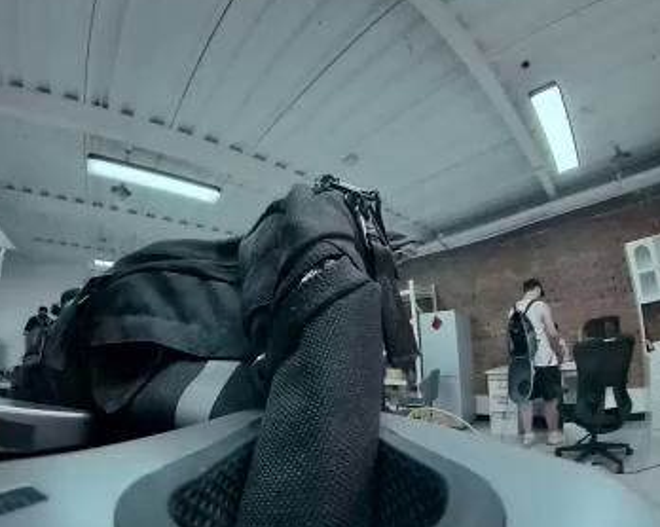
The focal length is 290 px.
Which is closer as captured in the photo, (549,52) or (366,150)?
(549,52)

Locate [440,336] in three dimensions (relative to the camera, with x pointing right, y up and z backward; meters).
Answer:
(1.450, -0.944, -3.542)

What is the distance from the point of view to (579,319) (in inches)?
111.26

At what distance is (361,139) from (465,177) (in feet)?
4.62

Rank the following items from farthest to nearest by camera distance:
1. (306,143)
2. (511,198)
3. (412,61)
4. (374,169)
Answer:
(511,198) > (374,169) > (306,143) > (412,61)

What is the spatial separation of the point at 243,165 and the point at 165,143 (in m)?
0.73

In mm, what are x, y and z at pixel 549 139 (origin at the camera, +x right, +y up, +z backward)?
(1744, 996, -1885)

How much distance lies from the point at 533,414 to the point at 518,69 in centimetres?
317.2

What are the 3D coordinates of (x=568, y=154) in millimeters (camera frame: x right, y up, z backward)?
(2067, 957, -2017)

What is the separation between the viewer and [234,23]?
4.484ft

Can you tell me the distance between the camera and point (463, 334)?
3.59 metres

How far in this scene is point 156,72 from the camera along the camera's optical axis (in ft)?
5.24

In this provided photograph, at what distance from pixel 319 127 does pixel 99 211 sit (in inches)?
128.59

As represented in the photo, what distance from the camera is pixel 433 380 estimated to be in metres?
3.19

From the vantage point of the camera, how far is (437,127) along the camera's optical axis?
7.609 ft

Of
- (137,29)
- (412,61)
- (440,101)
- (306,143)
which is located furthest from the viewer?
(306,143)

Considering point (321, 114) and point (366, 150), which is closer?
point (321, 114)

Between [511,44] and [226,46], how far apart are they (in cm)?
185.6

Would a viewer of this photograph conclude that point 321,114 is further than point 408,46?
Yes

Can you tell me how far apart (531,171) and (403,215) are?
175.6cm

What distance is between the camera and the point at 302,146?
2.55 m

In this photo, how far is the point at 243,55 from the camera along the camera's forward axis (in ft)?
5.24

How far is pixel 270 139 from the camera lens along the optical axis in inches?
95.07
